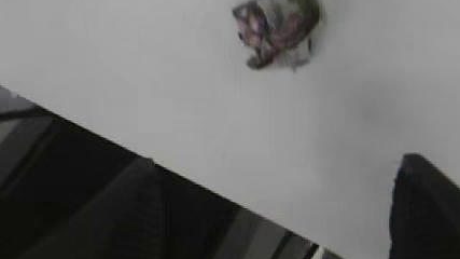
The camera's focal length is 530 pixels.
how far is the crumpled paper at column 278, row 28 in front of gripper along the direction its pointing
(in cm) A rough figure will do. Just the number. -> 14
